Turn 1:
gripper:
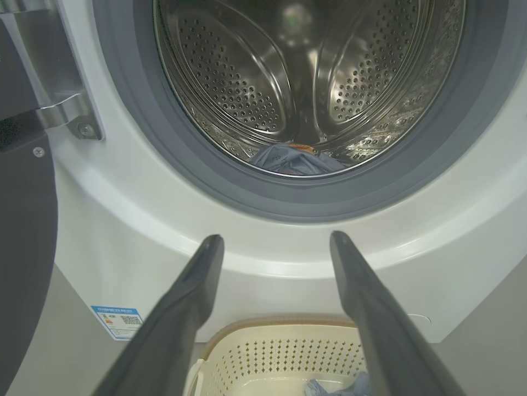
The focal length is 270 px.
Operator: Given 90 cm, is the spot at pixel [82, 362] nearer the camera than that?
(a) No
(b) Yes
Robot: b
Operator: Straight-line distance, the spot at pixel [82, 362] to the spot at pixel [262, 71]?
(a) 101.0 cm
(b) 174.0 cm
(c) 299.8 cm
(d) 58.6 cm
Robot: d
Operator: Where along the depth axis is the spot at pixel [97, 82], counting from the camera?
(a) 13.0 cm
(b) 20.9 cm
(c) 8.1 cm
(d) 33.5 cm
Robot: b
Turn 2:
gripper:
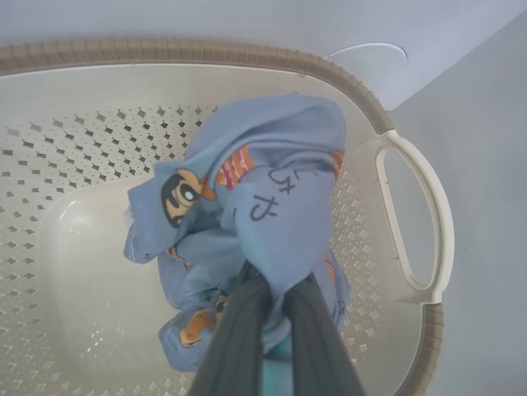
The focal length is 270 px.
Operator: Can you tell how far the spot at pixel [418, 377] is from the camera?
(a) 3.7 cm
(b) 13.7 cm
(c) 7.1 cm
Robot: b
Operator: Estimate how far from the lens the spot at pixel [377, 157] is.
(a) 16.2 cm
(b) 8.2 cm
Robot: a
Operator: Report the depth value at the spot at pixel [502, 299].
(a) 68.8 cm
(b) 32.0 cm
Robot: b
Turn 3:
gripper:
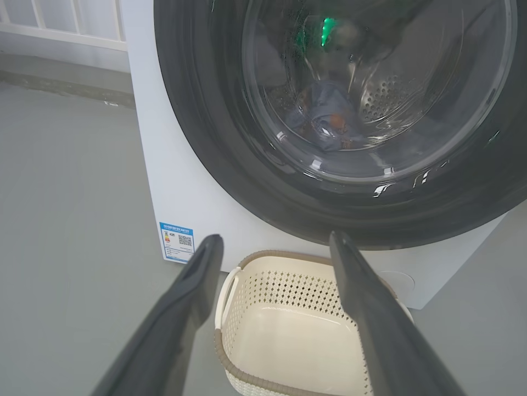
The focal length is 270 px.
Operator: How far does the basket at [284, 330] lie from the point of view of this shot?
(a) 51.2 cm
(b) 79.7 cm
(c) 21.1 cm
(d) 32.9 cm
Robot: a
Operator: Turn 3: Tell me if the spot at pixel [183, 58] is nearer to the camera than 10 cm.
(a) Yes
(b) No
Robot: b
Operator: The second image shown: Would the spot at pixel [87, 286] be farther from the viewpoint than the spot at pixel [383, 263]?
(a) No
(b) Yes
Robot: b
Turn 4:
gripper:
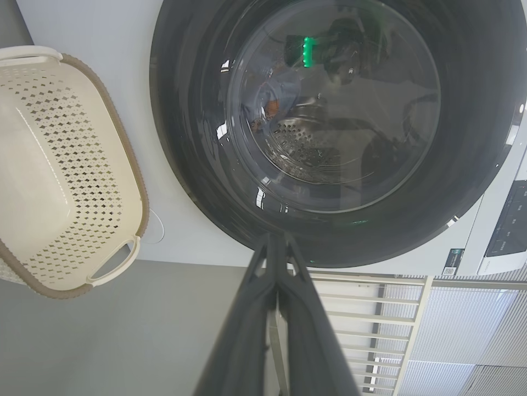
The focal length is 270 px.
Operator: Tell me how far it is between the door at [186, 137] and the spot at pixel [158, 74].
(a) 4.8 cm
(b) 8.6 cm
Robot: b
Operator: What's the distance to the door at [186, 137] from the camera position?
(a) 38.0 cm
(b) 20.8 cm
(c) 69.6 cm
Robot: a
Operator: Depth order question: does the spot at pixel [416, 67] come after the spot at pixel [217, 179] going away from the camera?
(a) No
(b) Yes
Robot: a
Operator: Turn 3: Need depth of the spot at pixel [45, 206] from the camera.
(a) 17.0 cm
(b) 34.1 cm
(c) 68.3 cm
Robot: c
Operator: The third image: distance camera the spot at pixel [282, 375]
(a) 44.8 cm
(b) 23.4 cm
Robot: a
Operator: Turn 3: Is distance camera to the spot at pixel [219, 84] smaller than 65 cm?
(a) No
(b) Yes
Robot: b
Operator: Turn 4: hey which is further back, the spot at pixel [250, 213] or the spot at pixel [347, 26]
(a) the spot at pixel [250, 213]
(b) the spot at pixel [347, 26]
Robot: a
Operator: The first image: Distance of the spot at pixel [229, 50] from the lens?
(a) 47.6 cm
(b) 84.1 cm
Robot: a
